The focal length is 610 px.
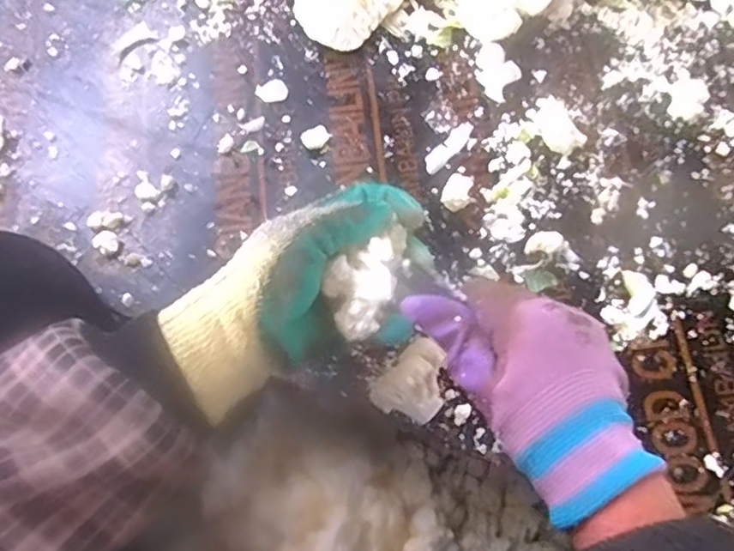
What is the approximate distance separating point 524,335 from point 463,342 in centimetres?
3.7

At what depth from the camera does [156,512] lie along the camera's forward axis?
59.6 centimetres

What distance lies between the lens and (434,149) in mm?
496

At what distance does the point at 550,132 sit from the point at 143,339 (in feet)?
1.139

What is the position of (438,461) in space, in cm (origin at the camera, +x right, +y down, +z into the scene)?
(7.0, 18.0, 59.3)

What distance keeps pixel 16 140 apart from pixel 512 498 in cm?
56.0

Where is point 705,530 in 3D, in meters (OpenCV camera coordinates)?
(0.154, 0.116, 0.278)

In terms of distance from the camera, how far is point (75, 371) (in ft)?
0.962

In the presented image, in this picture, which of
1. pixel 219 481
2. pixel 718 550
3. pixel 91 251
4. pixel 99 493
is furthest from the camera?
pixel 219 481

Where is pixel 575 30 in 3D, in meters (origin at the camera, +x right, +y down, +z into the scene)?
(0.184, -0.216, 0.538)

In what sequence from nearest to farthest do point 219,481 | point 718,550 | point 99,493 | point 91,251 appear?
point 718,550
point 99,493
point 91,251
point 219,481

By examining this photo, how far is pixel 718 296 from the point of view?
0.449 meters

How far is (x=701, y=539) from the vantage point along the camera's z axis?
0.275m

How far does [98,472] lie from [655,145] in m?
0.463

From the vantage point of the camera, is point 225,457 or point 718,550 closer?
point 718,550

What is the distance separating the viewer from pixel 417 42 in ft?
1.760

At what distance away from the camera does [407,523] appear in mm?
533

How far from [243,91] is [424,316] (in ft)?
0.976

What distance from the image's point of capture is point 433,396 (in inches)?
16.17

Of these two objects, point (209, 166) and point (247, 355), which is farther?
point (209, 166)

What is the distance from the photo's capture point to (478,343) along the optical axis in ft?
1.063

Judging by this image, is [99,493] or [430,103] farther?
[430,103]

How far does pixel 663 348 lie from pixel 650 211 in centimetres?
10.9
